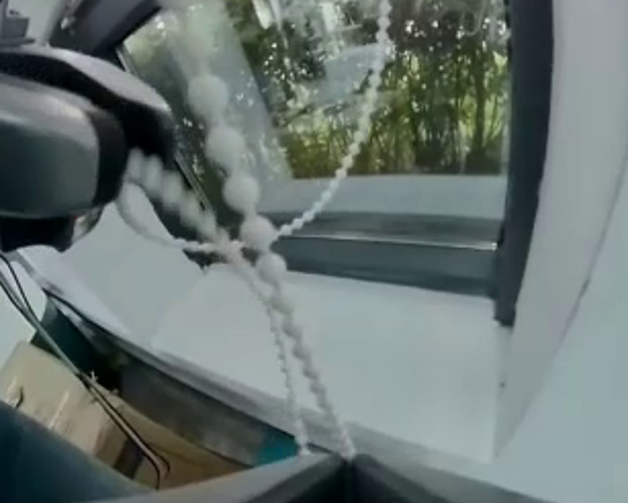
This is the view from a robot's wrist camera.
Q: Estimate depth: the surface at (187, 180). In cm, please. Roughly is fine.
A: From where the picture was taken, the surface at (187, 180) is about 81 cm away.
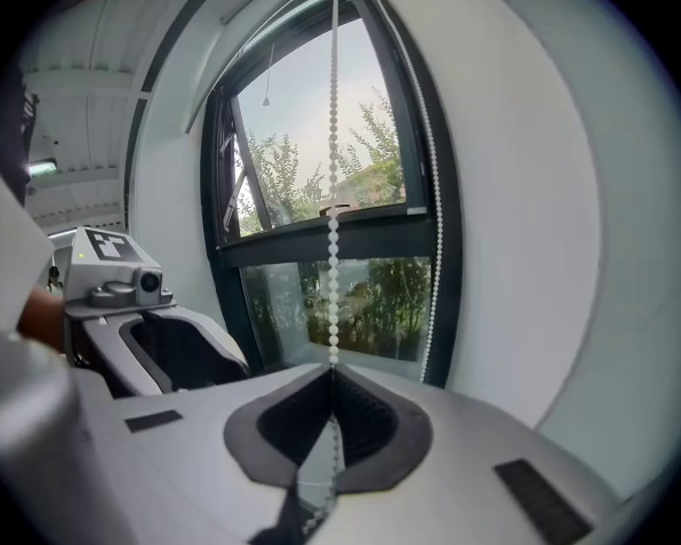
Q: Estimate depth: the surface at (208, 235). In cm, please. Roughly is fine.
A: From where the picture was taken, the surface at (208, 235) is about 56 cm away.
